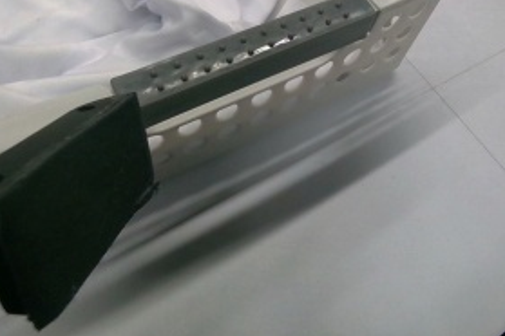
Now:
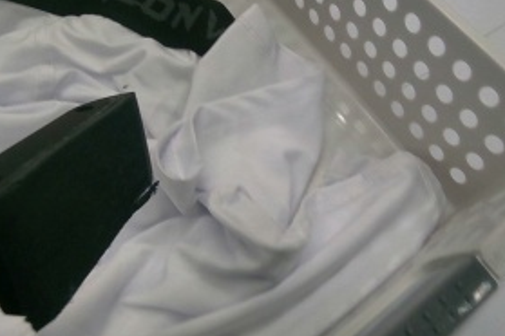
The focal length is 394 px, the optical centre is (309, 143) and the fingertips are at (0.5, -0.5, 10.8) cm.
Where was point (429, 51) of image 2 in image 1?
out of view
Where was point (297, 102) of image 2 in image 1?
out of view
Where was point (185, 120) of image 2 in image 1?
out of view
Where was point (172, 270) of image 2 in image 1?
[113, 53]
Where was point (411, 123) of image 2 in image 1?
out of view
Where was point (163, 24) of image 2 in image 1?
out of view
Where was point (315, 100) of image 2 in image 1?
out of view
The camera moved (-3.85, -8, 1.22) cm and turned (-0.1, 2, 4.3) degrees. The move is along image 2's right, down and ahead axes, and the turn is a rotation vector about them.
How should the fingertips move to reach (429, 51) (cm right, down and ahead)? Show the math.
Match in image 1: out of view, so can't triangulate
Depth by eye ≈ 16.9 cm
Right of the camera = (x - centre x) * depth / focal length = (429 - 309) * 16.9 / 394 = 5.1 cm
Down from the camera = (y - centre y) * depth / focal length = (51 - 143) * 16.9 / 394 = -3.9 cm
From the fingertips = (right, down, depth) - fingertips = (5.1, -3.9, 16.9) - (0.5, -0.5, 10.8) = (4.6, -3.4, 6.1) cm
Between the fingers? no
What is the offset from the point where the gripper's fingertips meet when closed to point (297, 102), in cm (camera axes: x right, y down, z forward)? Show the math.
Match in image 1: out of view, so can't triangulate
Depth by eye ≈ 20.3 cm
Right of the camera = (x - centre x) * depth / focal length = (297 - 309) * 20.3 / 394 = -0.6 cm
Down from the camera = (y - centre y) * depth / focal length = (102 - 143) * 20.3 / 394 = -2.1 cm
From the fingertips = (right, down, depth) - fingertips = (-0.6, -2.1, 20.3) - (0.5, -0.5, 10.8) = (-1.1, -1.6, 9.5) cm
Between the fingers? no
